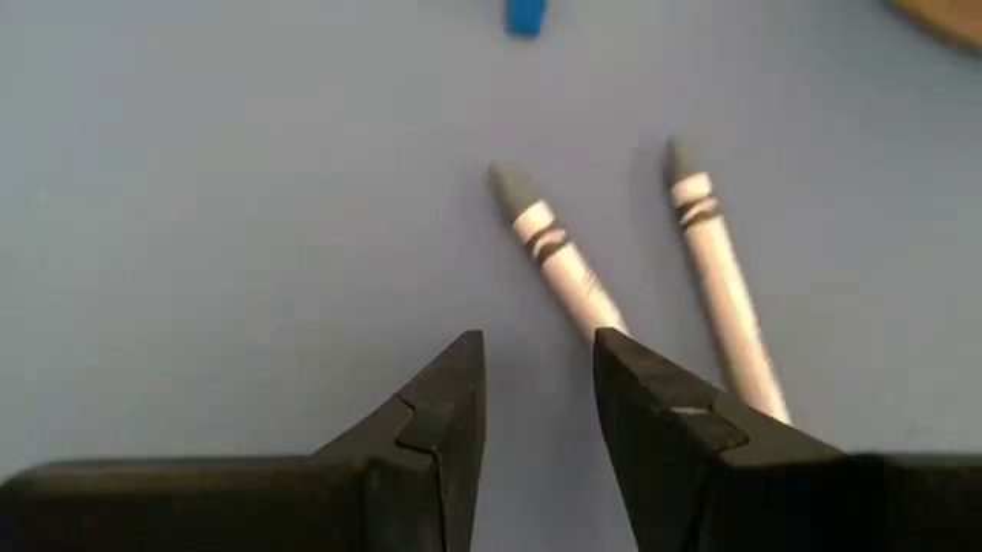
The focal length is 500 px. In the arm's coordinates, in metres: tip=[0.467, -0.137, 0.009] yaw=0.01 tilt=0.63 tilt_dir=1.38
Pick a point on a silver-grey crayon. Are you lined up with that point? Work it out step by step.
Silver-grey crayon: pixel (543, 236)
Where the gripper would land, going straight down: (528, 362)
Offset right in the picture: about 0.002 m
Offset up in the picture: about 0.029 m
Picture right, in the arm's axes = (cos(yaw), sin(yaw)) = (cos(0.01), sin(0.01)) = (1.000, 0.010)
Picture up, in the arm's axes = (-sin(yaw), cos(yaw)) = (-0.010, 1.000)
Move = offset right * picture right + offset up * picture up = 0.002 * (1.000, 0.010) + 0.029 * (-0.010, 1.000) = (0.002, 0.029) m
Goal = tip + move = (0.467, -0.137) + (0.002, 0.029) = (0.469, -0.108) m
Length of the move = sqrt(0.002^2 + 0.029^2) = 0.029 m
Lined up (within 0.02 m)? 0.029 >= 0.02, so no
